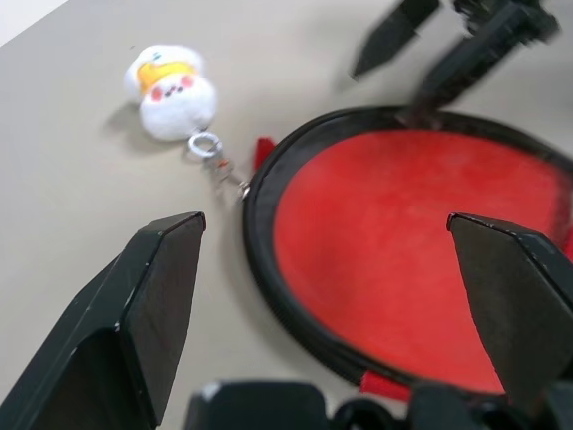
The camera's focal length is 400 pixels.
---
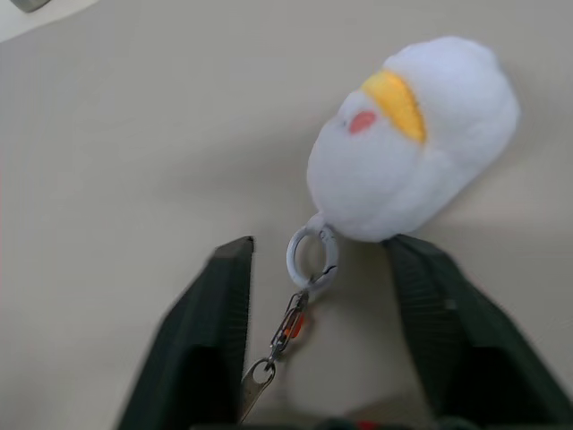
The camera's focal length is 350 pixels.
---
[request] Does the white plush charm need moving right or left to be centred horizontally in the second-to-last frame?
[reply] Right
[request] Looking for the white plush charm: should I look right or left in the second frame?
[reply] Right
